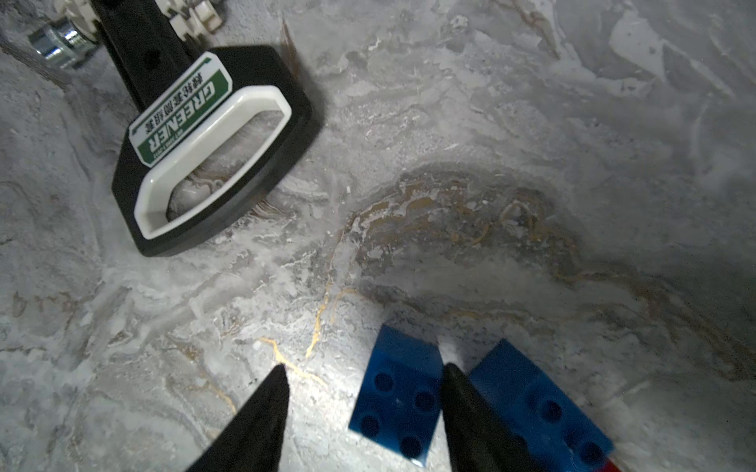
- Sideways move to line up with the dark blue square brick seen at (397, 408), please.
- 1.1 cm right
